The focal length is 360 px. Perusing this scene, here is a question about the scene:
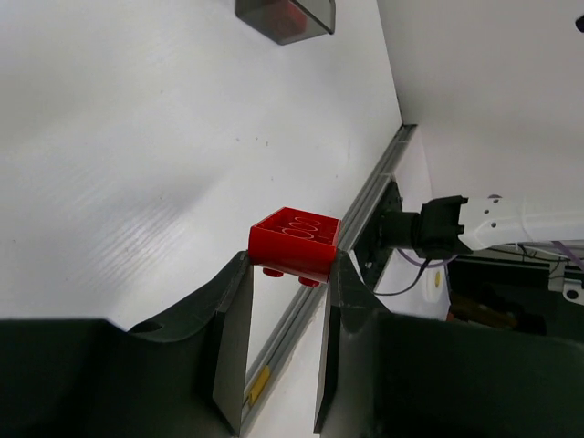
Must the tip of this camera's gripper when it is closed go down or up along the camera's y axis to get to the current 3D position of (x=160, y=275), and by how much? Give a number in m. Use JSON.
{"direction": "down", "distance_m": 0.025}

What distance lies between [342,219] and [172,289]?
0.964 ft

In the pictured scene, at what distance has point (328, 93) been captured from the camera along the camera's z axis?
475 millimetres

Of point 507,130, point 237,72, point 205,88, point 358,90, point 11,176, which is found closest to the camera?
point 11,176

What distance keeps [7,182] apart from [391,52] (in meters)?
0.679

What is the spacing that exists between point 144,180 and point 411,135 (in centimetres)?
60.4

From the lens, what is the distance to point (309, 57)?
43.6cm

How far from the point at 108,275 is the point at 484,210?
1.482ft

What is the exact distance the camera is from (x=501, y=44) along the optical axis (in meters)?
0.600

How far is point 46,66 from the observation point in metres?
0.211

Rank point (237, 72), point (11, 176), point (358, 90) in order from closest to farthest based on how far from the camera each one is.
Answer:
point (11, 176) → point (237, 72) → point (358, 90)

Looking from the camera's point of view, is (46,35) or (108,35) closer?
(46,35)

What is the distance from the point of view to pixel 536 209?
0.430 metres

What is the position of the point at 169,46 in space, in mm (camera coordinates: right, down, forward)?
(-96, -137, 278)

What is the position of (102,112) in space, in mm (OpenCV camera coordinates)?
(-127, -74, 239)

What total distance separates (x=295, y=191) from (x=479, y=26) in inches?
18.25

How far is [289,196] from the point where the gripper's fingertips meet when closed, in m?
0.268

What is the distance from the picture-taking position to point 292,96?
411 mm

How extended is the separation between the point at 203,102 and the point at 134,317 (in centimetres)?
18.4

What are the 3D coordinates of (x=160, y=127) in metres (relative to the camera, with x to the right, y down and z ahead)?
(-0.102, -0.073, 0.275)

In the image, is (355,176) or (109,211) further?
(355,176)

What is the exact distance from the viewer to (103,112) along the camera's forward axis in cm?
23.9

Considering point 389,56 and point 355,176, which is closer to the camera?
point 355,176

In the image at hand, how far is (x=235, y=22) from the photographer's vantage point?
33.4 cm

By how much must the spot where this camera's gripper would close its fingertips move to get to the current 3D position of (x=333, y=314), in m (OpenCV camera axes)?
(0.016, 0.005, -0.067)

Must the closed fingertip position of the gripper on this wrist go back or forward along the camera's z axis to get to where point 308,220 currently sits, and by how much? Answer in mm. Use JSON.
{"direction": "forward", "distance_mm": 24}

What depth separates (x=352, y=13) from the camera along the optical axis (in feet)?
1.717
